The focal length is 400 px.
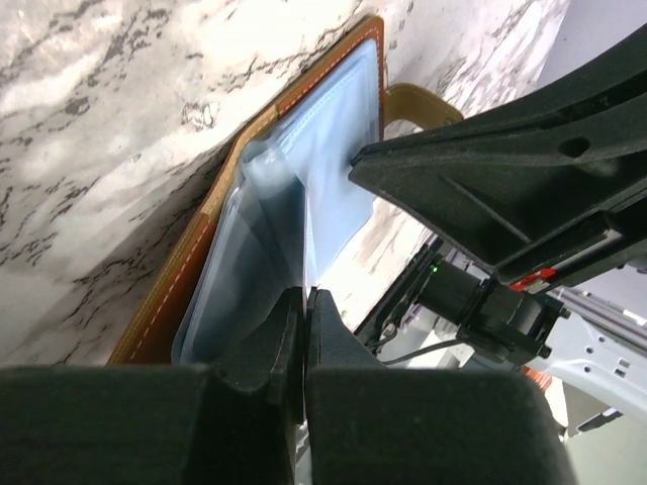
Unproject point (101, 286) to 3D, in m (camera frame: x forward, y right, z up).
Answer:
(0.106, -0.061, -0.011)

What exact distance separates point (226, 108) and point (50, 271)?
61 millimetres

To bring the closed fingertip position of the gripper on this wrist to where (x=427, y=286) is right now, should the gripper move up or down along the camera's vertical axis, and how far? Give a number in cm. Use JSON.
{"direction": "down", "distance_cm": 2.6}

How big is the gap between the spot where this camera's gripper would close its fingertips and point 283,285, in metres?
0.013

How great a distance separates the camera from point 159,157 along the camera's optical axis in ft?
0.332

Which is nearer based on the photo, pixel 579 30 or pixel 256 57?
pixel 256 57

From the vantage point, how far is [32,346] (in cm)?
9.8

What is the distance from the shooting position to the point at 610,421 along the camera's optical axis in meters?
0.667

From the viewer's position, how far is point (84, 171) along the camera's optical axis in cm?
8.7

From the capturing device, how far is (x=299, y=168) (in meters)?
0.139

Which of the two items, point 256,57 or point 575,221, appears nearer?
point 256,57

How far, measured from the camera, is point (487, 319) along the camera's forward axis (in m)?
0.413

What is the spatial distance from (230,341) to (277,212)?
0.152ft

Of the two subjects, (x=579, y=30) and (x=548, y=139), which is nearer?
(x=548, y=139)

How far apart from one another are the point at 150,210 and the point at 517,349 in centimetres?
38.9

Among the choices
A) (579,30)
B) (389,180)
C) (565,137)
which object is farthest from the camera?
(579,30)

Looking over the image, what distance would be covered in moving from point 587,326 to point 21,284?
1.477 ft

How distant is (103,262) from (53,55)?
5.1 cm

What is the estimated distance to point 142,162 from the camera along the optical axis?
98 mm

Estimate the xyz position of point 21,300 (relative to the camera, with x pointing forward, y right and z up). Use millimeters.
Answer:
(90, -70, -12)

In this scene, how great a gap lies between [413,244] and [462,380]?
0.366 metres

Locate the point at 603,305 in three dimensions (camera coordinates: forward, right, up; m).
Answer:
(0.696, 0.490, -0.103)

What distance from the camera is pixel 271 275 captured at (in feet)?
0.475

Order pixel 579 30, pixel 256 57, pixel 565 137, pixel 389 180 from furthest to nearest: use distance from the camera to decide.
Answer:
pixel 579 30 > pixel 389 180 > pixel 565 137 > pixel 256 57

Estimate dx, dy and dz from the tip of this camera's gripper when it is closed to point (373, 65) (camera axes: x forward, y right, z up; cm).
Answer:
(0.2, 2.5, 8.9)

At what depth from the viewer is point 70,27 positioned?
0.072 metres

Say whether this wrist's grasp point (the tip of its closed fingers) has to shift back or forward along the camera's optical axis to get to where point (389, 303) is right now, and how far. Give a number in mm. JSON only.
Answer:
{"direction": "forward", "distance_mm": 279}
